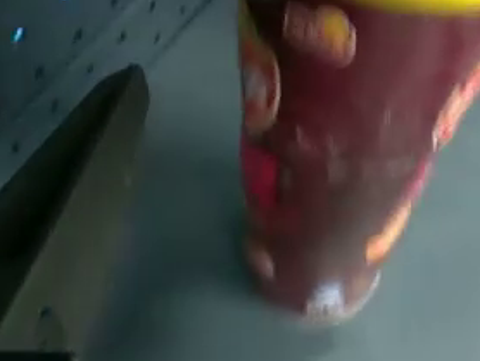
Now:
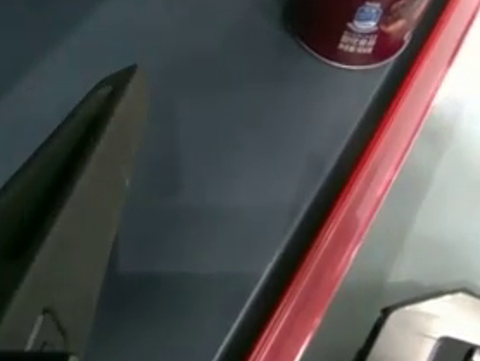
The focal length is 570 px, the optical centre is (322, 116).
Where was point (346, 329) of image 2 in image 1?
out of view
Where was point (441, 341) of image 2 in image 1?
out of view
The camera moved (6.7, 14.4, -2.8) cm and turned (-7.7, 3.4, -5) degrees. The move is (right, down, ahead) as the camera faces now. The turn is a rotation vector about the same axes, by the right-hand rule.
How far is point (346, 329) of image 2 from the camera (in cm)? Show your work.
Match in image 1: out of view, so can't triangulate
Depth: about 111.9 cm
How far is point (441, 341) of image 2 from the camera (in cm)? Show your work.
Match in image 1: out of view, so can't triangulate
Depth: about 100.1 cm
